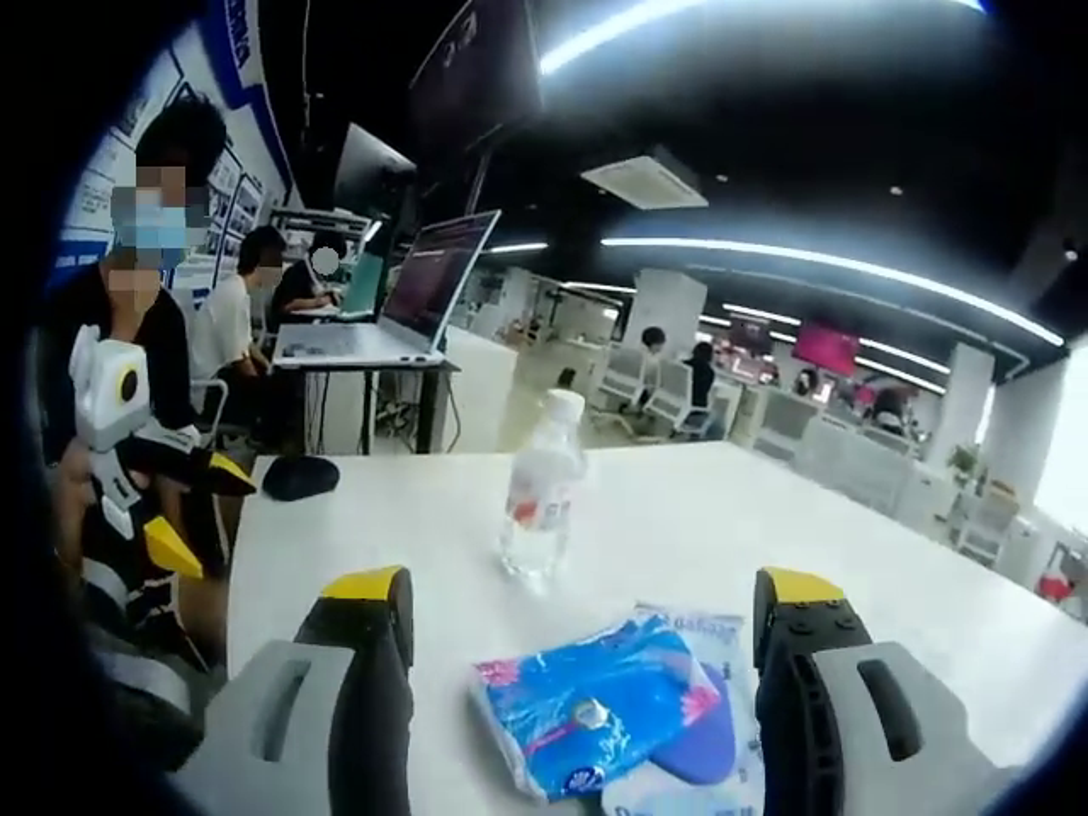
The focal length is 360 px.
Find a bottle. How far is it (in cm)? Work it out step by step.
Position in the image: (549, 466)
Edge pixels: (511, 478), (573, 494)
Apparent span = √((573 - 511)² + (494 - 478)²) = 64 px
Actual span ≈ 5.4 cm
Depth = focal length × actual span / apparent span = 360 × 5.4 / 64 = 30.4 cm
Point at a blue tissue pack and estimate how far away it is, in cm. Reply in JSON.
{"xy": [575, 713], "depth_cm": 13.9}
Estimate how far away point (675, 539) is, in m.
0.450
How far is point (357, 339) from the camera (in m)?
0.523
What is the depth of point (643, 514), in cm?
50.5
